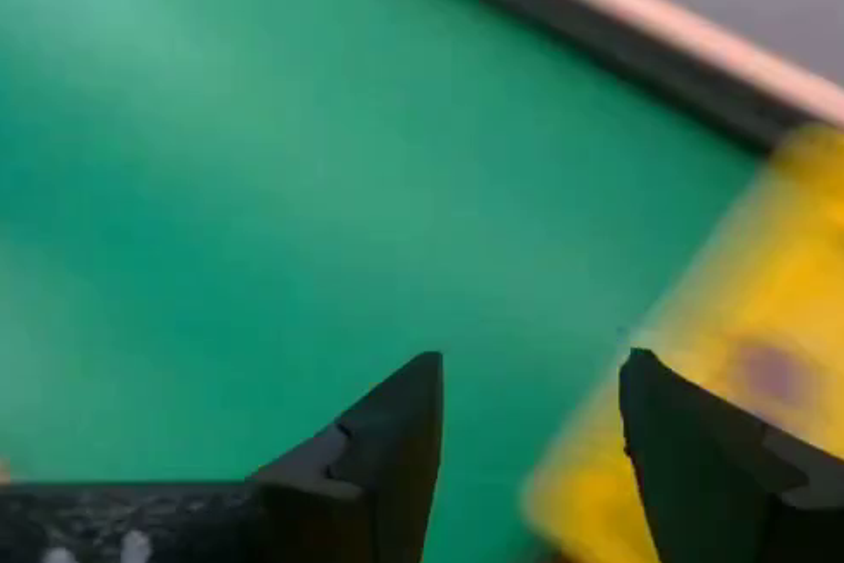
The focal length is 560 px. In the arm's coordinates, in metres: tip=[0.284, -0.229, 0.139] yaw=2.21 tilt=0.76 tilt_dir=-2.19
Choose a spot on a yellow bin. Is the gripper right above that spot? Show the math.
Yellow bin: at (824, 350)
Going straight down, the gripper lands at: (596, 435)
Gap right in the picture: about 0.086 m
Gap up in the picture: about 0.027 m
Picture right, in the arm's axes = (cos(yaw), sin(yaw)) = (cos(2.21), sin(2.21)) = (-0.597, 0.803)
Picture up, in the arm's axes = (-sin(yaw), cos(yaw)) = (-0.803, -0.597)
Move = gap right * picture right + gap up * picture up = 0.086 * (-0.597, 0.803) + 0.027 * (-0.803, -0.597) = (-0.073, 0.053) m
Target = tip + move = (0.284, -0.229) + (-0.073, 0.053) = (0.211, -0.176) m
Length of the move = sqrt((-0.073)^2 + 0.053^2) = 0.090 m
Lined up (within 0.02 m)? 0.090 >= 0.02, so no
